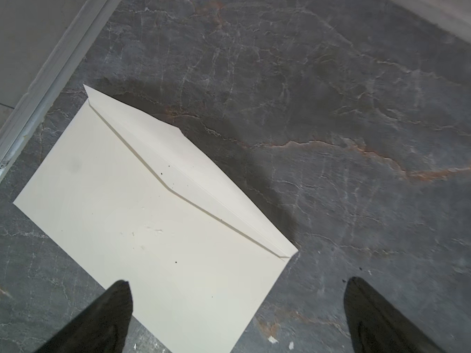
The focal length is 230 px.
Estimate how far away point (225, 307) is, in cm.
18.3
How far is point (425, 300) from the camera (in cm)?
17.2
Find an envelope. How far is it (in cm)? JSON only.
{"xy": [130, 198], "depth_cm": 20.0}
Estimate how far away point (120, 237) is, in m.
0.197
